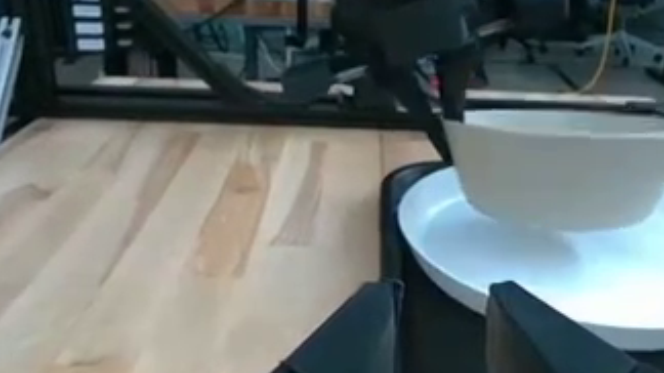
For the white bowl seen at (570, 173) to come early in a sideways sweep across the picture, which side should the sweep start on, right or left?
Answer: Right.
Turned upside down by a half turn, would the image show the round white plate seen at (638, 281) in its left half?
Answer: Yes.
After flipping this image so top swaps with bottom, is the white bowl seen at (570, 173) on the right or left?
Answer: Right.
